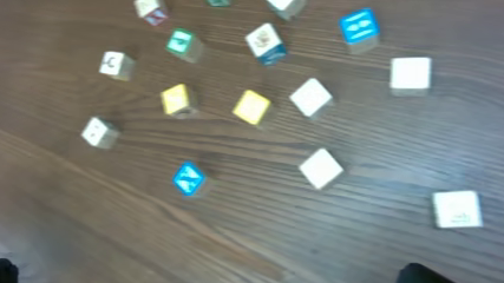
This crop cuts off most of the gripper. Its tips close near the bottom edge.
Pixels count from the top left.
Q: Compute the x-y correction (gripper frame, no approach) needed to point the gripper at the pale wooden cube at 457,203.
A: 19.9 cm to the right; 10.6 cm down
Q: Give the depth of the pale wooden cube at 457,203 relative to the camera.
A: 31.5 cm
